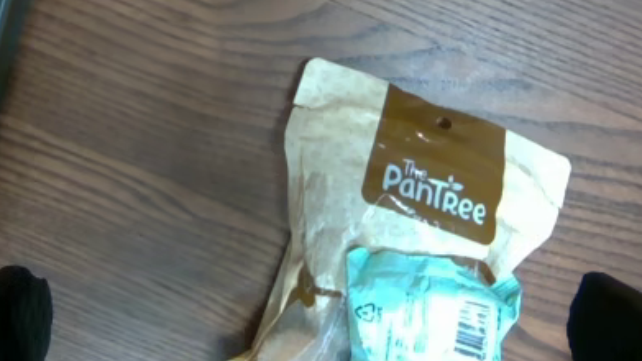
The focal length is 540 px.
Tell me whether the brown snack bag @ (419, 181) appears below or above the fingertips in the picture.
The brown snack bag @ (419, 181) appears above the fingertips in the picture.

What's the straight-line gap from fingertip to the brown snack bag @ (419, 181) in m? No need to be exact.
That's about 0.17 m.

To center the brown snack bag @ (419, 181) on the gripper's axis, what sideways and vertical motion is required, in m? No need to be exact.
Go 0.06 m to the right and 0.07 m down.

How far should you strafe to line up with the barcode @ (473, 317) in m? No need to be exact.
0.08 m to the right, more or less.

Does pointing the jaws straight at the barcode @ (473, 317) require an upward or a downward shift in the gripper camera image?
Move the hand down.

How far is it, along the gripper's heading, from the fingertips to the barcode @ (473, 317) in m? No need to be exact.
Looks like 0.10 m.

